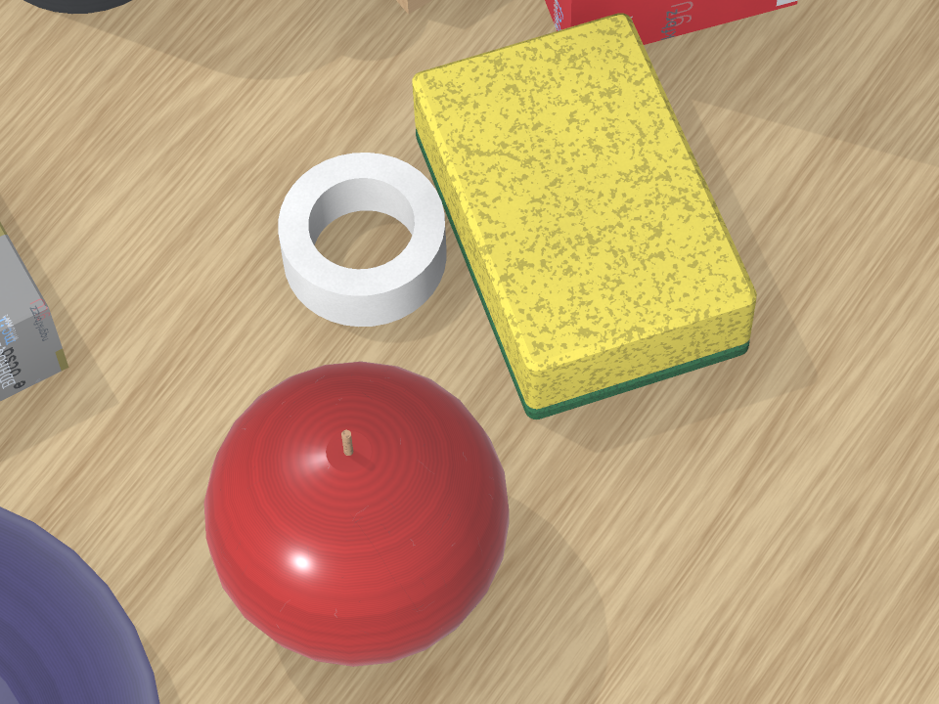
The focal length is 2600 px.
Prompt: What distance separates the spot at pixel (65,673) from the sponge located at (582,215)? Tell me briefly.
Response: Close to 20 centimetres.

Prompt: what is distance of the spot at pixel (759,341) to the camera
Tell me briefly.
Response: Roughly 78 centimetres from the viewpoint.

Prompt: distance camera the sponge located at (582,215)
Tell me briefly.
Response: Approximately 76 centimetres.

